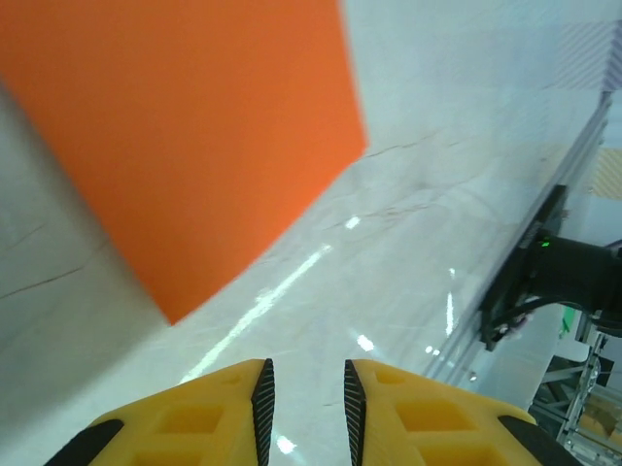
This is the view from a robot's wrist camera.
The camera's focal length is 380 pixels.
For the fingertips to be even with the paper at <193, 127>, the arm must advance 2.7 centimetres.
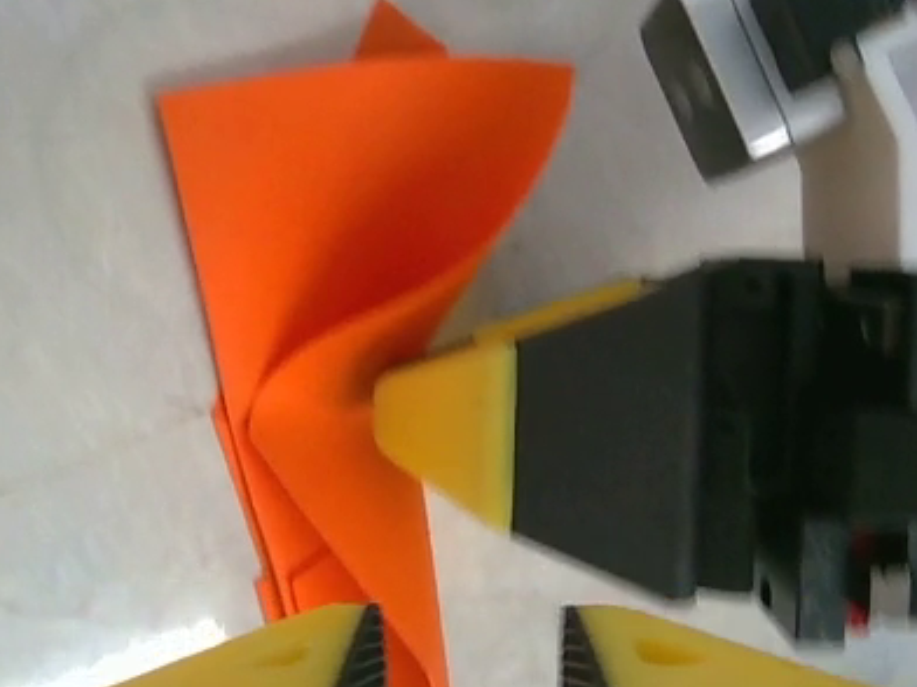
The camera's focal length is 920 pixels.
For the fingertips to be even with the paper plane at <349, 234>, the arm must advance 10.5 centimetres.
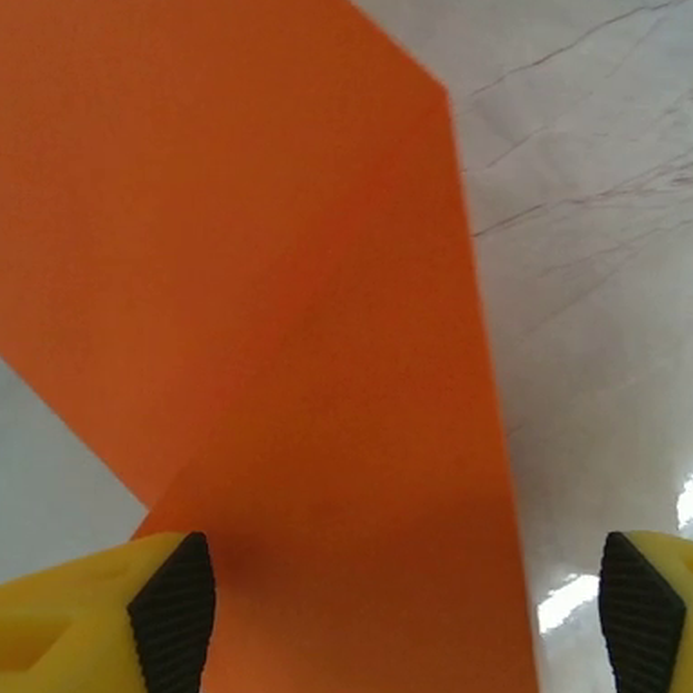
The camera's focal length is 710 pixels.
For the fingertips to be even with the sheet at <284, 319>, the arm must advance 4.6 centimetres.
